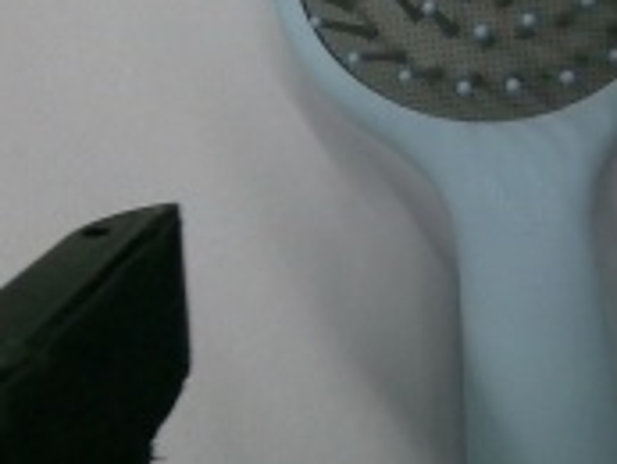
> What's the distance to the spot at pixel 415,390 from the camera position?
A: 27.0 centimetres B: 55.2 centimetres C: 13.2 centimetres
C
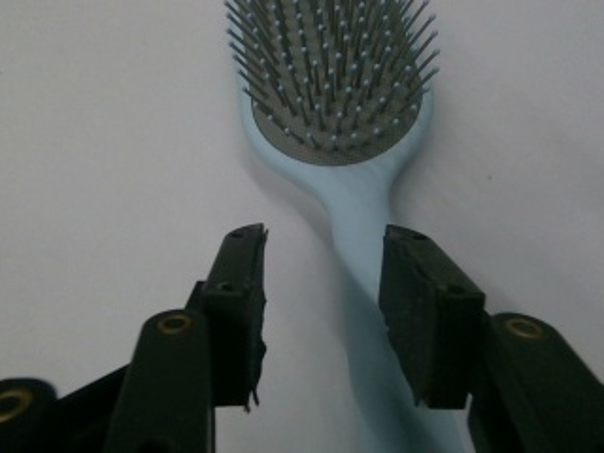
> What's the distance to the spot at pixel 306,418 from the camera position?
A: 6.7 centimetres B: 27.7 centimetres C: 13.6 centimetres
C
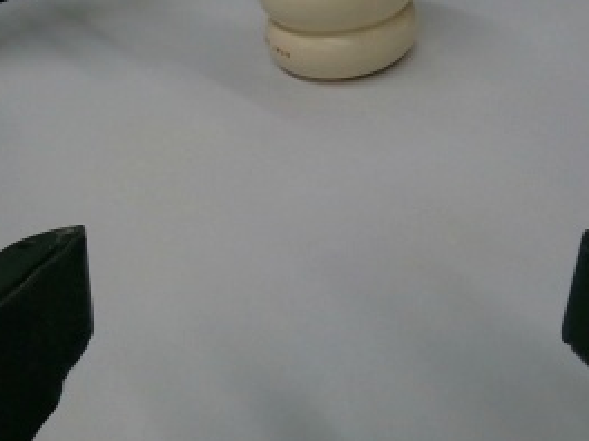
> What's the distance to the spot at pixel 364,288 from the camera position?
A: 9.9 centimetres B: 20.4 centimetres
B
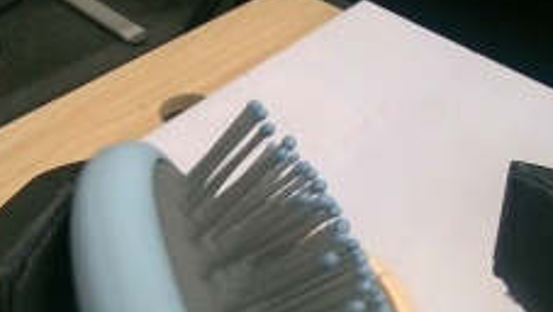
> What's the distance to the spot at pixel 57,6 from the camera position?
A: 255.2 centimetres B: 167.4 centimetres
B
